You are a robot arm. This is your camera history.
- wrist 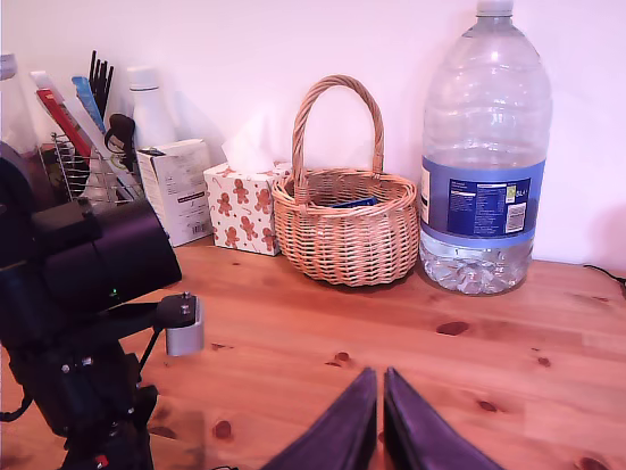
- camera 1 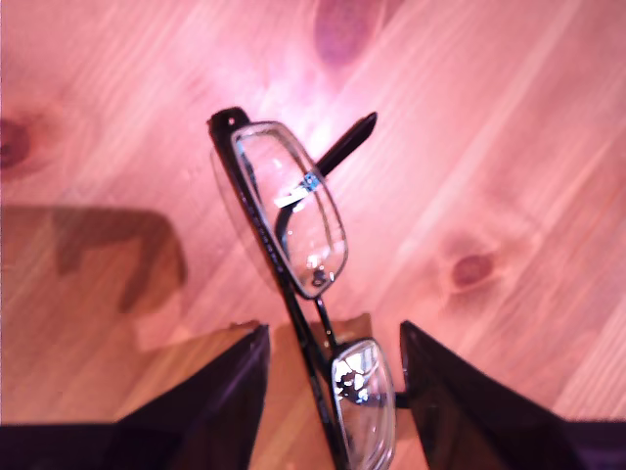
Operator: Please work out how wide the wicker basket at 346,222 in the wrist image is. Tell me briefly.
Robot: In reality, the wicker basket at 346,222 in the wrist image is 182 mm wide.
